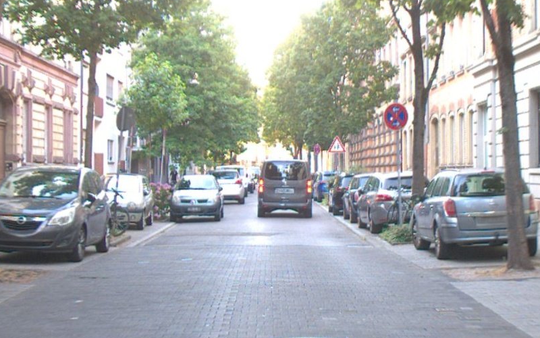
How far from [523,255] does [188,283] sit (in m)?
4.97

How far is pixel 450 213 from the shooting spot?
17.8 m

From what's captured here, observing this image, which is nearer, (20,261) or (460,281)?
(460,281)

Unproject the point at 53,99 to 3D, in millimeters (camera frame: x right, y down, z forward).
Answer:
(-7837, -2403, 39765)

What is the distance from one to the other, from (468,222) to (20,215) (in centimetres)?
732

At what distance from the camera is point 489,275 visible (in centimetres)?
1542

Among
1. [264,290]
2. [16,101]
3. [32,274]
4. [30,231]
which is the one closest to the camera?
[264,290]

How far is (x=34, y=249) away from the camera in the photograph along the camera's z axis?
17.8 m

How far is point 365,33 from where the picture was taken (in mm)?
51554

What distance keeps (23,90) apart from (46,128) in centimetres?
518

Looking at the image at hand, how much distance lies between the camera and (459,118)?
40966 mm

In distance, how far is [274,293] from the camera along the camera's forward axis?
41.9ft

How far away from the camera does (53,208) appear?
18029 millimetres

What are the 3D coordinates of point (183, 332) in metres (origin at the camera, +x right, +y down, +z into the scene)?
(-0.78, 1.41, 9.95)

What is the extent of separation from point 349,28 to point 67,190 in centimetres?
2991

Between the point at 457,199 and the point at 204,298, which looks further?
the point at 457,199

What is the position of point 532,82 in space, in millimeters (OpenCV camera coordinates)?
(7043, -2220, 29060)

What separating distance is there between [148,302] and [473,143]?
2841 centimetres

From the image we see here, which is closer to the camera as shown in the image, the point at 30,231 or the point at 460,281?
the point at 460,281

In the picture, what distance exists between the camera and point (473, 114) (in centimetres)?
3899

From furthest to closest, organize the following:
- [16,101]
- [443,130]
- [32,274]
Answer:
[443,130] > [16,101] > [32,274]

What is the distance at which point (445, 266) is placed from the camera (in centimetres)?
1687

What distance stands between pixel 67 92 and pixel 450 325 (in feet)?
109
